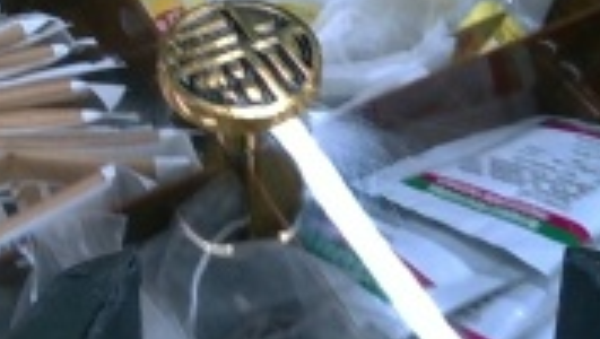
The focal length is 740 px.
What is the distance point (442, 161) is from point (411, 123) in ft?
0.053

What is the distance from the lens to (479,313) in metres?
0.162

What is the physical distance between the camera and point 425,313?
15.7 cm

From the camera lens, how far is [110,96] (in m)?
0.199

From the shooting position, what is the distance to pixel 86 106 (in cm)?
19.5

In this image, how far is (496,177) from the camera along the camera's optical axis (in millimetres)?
196

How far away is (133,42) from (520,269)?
12.0cm

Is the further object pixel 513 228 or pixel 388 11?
pixel 388 11

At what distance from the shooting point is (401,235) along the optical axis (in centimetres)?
18.2

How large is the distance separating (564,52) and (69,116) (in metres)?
0.142

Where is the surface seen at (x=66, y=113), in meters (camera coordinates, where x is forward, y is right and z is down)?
(0.189, -0.060, -0.014)

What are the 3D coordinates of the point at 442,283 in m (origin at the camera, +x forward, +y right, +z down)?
(0.166, 0.032, 0.026)

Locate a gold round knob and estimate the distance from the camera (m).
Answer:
(242,59), 0.148 m

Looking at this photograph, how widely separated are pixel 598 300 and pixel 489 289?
0.251 feet

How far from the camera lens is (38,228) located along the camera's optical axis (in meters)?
0.157

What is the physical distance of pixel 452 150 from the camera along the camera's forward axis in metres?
0.218

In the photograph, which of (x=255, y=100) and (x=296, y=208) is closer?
(x=255, y=100)

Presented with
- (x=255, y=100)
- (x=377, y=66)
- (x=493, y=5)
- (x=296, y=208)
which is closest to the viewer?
(x=255, y=100)
